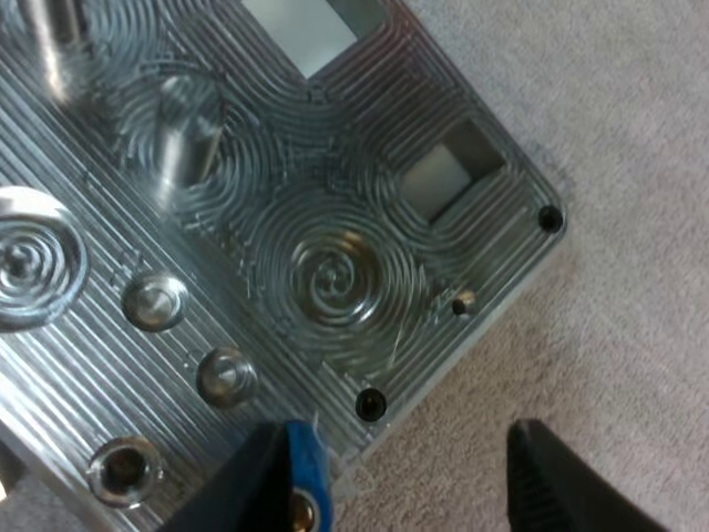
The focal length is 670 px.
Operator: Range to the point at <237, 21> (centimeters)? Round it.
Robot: 22 centimeters
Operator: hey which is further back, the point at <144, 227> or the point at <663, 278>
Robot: the point at <663, 278>
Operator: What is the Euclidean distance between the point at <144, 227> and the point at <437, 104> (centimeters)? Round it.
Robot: 11 centimeters
